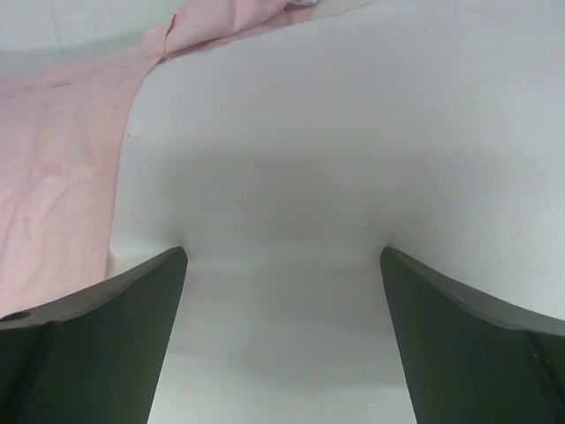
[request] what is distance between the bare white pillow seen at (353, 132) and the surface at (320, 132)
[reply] About 1.4 cm.
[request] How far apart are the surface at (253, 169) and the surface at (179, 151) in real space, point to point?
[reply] 3.9 cm or so.
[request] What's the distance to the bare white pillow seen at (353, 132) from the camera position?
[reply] Somewhere near 15.1 cm.
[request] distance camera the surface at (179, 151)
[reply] Roughly 16.6 cm from the viewpoint.
